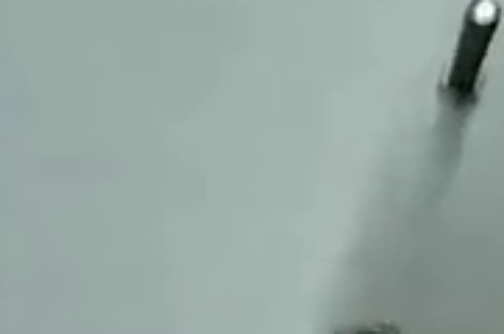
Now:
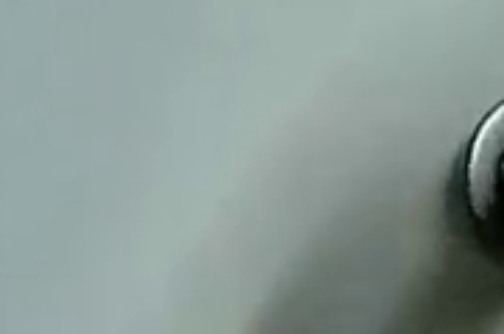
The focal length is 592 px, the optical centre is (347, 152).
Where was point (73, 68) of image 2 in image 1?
out of view
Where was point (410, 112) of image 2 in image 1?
out of view
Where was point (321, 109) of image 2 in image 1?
out of view
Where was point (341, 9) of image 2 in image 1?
[213, 300]
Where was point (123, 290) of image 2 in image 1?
out of view
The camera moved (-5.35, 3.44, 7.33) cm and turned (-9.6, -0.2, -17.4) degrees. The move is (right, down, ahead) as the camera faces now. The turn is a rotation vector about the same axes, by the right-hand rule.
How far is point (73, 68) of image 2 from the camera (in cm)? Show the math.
Same point in image 1: out of view, so can't triangulate
Depth ≈ 13.2 cm
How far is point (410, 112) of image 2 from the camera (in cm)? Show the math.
Same point in image 1: out of view, so can't triangulate
Depth ≈ 12.9 cm
